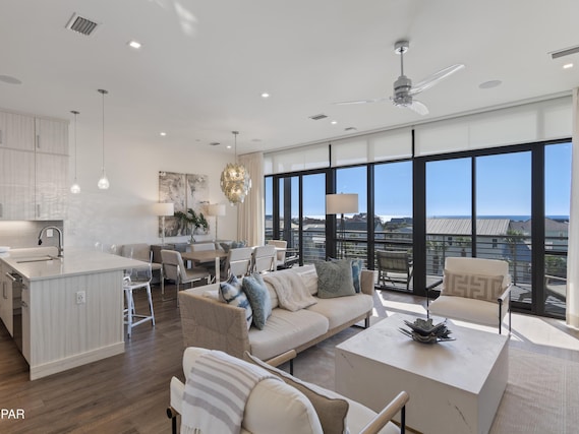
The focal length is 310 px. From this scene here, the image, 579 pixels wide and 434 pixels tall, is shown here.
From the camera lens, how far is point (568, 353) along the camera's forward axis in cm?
341

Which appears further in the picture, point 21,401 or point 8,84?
point 8,84

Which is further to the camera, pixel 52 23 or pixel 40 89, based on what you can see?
pixel 40 89

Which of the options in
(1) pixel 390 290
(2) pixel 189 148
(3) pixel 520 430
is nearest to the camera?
(3) pixel 520 430

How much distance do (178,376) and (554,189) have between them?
17.7ft

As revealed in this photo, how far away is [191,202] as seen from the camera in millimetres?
7512

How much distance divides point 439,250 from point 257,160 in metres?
4.61

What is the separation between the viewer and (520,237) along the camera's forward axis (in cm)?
488

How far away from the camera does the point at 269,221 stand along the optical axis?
26.7 ft

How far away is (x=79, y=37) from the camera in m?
2.71

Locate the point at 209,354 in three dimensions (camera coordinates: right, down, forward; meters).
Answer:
(-0.33, 0.56, 1.27)

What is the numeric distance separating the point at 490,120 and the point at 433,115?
810mm

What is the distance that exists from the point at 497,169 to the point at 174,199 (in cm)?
628

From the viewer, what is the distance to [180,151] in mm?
7281

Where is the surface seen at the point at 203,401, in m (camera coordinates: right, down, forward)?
(-0.32, 0.69, 1.16)

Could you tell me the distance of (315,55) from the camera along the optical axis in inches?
124

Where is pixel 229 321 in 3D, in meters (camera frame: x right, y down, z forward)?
(-0.49, 0.84, 2.51)

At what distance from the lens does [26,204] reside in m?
4.67

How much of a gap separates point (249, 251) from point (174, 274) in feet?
4.06

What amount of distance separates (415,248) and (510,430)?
376cm

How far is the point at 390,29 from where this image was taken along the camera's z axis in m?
2.74

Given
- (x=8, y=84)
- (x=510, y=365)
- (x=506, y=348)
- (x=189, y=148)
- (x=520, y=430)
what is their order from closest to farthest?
(x=520, y=430)
(x=506, y=348)
(x=510, y=365)
(x=8, y=84)
(x=189, y=148)

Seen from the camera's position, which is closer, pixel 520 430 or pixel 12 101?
pixel 520 430
